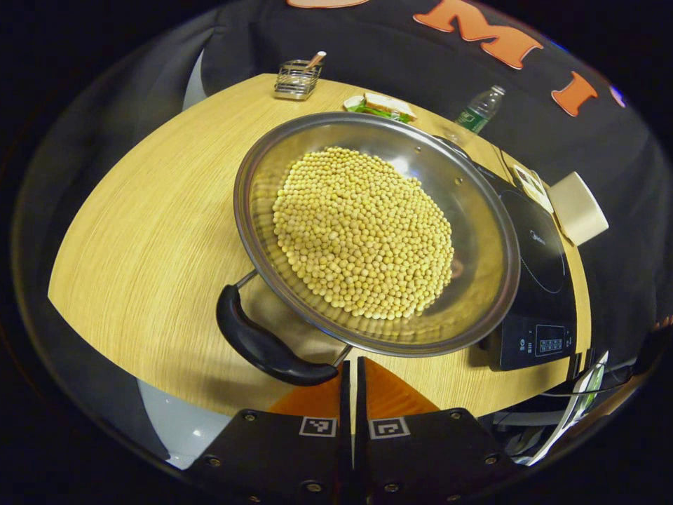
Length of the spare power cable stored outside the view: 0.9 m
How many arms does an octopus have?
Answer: An octopus has eight arms.
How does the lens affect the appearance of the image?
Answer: The wide-angle lens produces strong fisheye distortion with dark, curved edges.
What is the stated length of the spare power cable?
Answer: 0.9 m
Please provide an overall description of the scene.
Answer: A wide metal pan with a black handle holds many small, round, pale yellow beans above a wooden table. A black cooktop, a clear bottle, a small wire basket and a beige cup-like object are arranged around it. Dark fabric with orange letters lies beyond the table, and the gripper's jaws appear at the bottom.
The surface at <371, 369> or the surface at <464, 196>, which one's closer?
Answer: Going with the surface at <371, 369>.
Is the surface at <422, 199> less than 0.095 metres out from the lens? Reply YES or NO.
Answer: NO.
Nearer to camera: the round steel pot @ <483, 210>, or the surface at <329, 419>?
Answer: It looks like the surface at <329, 419> is nearer.
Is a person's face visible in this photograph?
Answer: No, none is visible.
